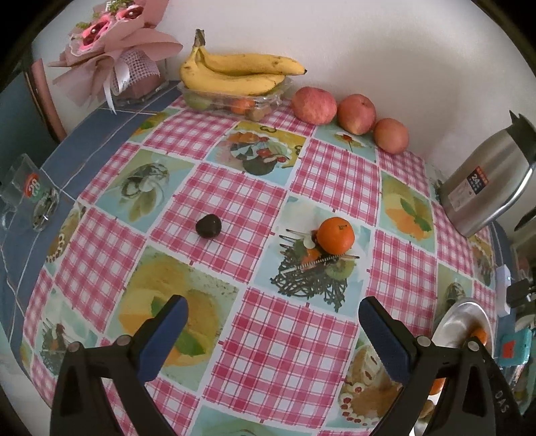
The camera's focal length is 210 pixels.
The orange at pixel (335, 236) and the small dark round fruit at pixel (209, 226) sit about 12.7 centimeters from each other.
The small dark round fruit at pixel (209, 226) is at a depth of 20.0 centimeters.
For the small dark round fruit at pixel (209, 226), the width is 2.7 centimeters.
A grasp on the orange at pixel (335, 236) requires a jaw opening of about 3.9 centimeters.
